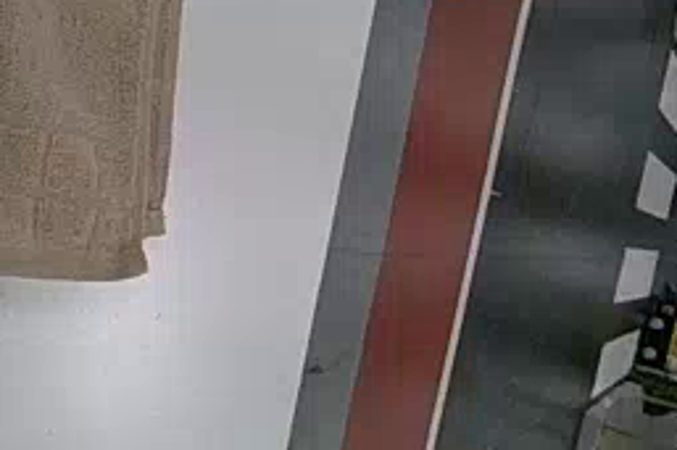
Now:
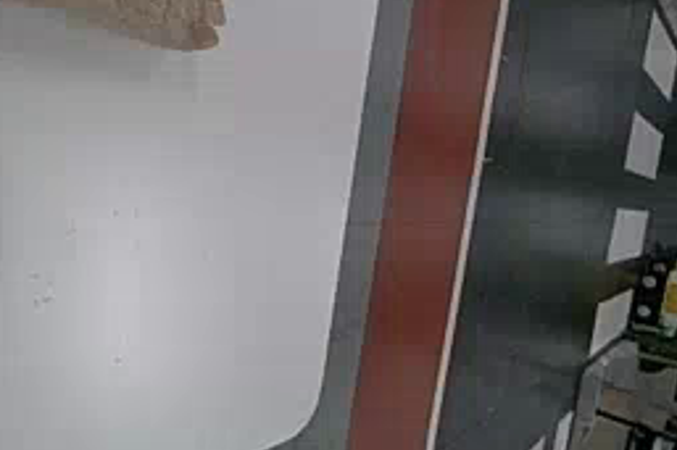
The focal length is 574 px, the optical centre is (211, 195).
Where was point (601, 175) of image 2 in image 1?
[612, 213]
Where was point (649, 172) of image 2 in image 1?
[661, 212]
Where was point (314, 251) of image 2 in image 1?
[286, 308]
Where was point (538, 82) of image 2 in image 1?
[550, 117]
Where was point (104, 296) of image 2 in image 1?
[42, 359]
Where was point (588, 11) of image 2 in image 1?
[604, 48]
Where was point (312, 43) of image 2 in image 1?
[292, 90]
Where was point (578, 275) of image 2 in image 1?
[583, 313]
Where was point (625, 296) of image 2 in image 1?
[631, 337]
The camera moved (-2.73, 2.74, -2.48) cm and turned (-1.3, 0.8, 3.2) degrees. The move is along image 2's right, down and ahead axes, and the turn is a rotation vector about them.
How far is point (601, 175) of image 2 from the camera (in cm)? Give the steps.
In image 1: (612, 213)
Lens distortion: small
Corrected for the turn = (612, 213) rotated by (1.3, -0.8, -3.2) degrees = (600, 178)
Parallax in y = 178 − 175 = 3 px, too small to triangulate
Depth ≈ 493.9 cm
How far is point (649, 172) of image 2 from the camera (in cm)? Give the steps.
In image 1: (661, 212)
Lens distortion: small
Corrected for the turn = (661, 212) rotated by (1.3, -0.8, -3.2) degrees = (648, 174)
Parallax in y = 174 − 172 = 2 px, too small to triangulate
Depth ≈ 668.7 cm
